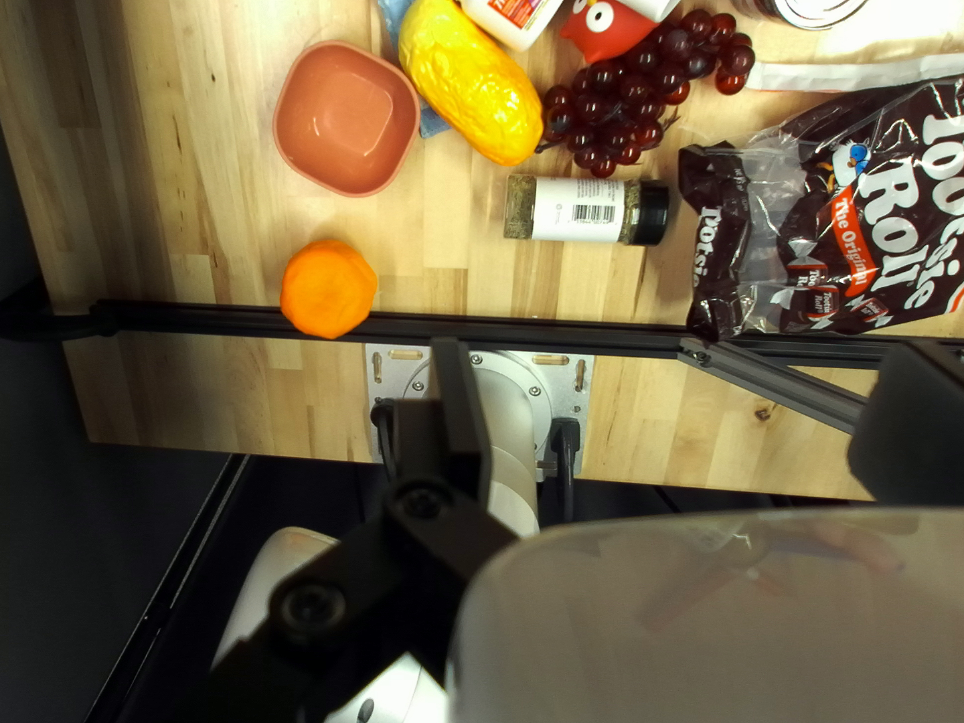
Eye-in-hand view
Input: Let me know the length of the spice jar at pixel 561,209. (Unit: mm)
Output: around 106 millimeters
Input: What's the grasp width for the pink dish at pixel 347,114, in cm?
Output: I'd estimate 9.6 centimeters.
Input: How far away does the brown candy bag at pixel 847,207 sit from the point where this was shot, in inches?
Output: Maybe 17.6 inches.
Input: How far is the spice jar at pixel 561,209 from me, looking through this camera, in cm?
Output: It's roughly 47.3 centimeters from the lens.
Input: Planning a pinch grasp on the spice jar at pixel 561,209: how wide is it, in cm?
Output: Somewhere near 4.1 centimeters.
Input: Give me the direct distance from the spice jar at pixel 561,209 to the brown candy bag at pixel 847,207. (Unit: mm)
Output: Close to 174 millimeters.
